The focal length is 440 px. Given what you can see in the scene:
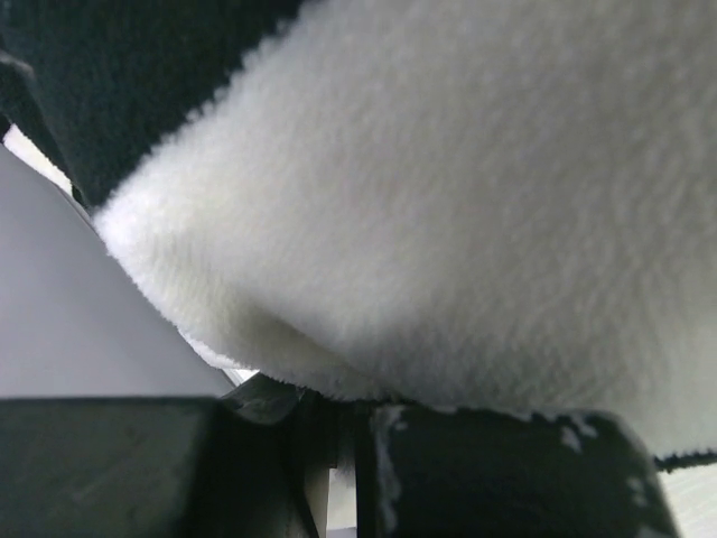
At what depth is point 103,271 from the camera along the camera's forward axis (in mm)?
330

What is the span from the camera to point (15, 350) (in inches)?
10.18

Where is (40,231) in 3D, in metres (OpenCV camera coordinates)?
(-0.232, -0.025, 0.312)

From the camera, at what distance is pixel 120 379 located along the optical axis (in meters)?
0.30

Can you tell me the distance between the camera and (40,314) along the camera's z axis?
281mm

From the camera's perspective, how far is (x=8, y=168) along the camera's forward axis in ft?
1.05

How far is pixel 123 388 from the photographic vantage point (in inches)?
11.60

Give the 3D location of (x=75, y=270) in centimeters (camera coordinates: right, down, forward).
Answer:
(-20.9, 0.3, 31.5)

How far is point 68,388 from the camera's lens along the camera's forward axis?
27.0cm

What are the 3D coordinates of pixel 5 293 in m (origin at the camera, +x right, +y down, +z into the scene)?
(-0.226, 0.017, 0.273)

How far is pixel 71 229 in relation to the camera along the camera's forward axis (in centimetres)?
32.8

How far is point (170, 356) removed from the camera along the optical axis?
0.33 m

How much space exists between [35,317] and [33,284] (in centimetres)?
2.6
